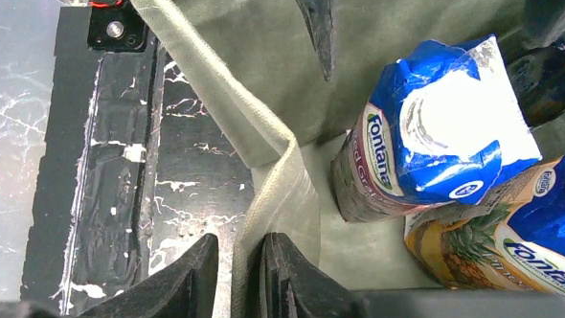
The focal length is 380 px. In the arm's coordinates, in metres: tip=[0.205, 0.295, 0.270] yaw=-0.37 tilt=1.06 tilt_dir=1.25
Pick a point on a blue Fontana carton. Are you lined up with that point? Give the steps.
Blue Fontana carton: pixel (440, 135)
Spot straight below the gripper: (241, 239)
Offset right in the image ≈ 0.084 m
Offset up in the image ≈ 0.043 m
Image right, in the arm's axes = (cos(yaw), sin(yaw)) = (cos(-0.37), sin(-0.37)) = (0.932, -0.362)
Image up, in the arm's axes = (-sin(yaw), cos(yaw)) = (0.362, 0.932)
Move = offset right × image right + offset up × image up = 0.084 × (0.932, -0.362) + 0.043 × (0.362, 0.932) = (0.094, 0.010) m
Goal = tip + move = (0.205, 0.295) + (0.094, 0.010) = (0.299, 0.305) m
Distance to move = √(0.094² + 0.010²) = 0.095 m
Lined up (within 0.02 m)? 0.095 ≥ 0.02, so no
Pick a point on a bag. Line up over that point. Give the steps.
Bag: pixel (247, 59)
Spot straight below the gripper: (241, 239)
Offset right in the image ≈ -0.004 m
Offset up in the image ≈ 0.113 m
Image right, in the arm's axes = (cos(yaw), sin(yaw)) = (cos(-0.37), sin(-0.37)) = (0.932, -0.362)
Image up, in the arm's axes = (-sin(yaw), cos(yaw)) = (0.362, 0.932)
Move = offset right × image right + offset up × image up = -0.004 × (0.932, -0.362) + 0.113 × (0.362, 0.932) = (0.037, 0.107) m
Goal = tip + move = (0.205, 0.295) + (0.037, 0.107) = (0.242, 0.402) m
Distance to move = √(0.037² + 0.107²) = 0.113 m
Already lined up (within 0.02 m)? 0.113 ≥ 0.02, so no
